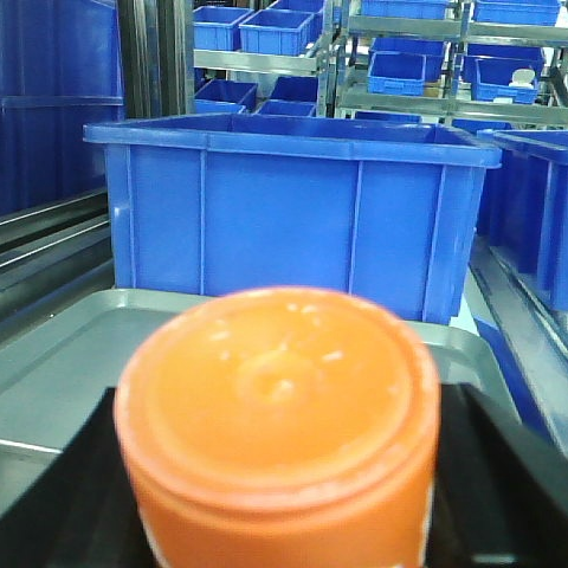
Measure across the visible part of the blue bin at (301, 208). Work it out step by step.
True size: about 32.7 cm
Endpoints: (109, 187), (471, 228)
Apparent size = sqrt((471 - 109)^2 + (228 - 187)^2) = 364 px
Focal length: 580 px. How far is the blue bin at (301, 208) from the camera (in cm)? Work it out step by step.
Distance from the camera = focal length * true size / apparent size = 580 * 32.7 / 364 = 52.1 cm
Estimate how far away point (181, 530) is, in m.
0.075
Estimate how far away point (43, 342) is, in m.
0.460
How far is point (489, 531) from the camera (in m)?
0.076
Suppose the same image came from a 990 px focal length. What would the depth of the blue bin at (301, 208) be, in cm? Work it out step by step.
Distance from the camera = focal length * true size / apparent size = 990 * 32.7 / 364 = 88.9 cm
